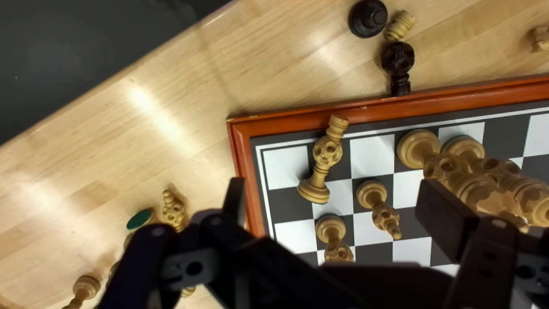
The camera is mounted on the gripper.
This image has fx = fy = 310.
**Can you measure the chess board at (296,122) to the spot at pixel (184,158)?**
4.5 in.

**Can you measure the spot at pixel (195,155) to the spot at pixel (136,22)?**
37.6 in.

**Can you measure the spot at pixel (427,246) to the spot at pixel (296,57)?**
9.1 in.

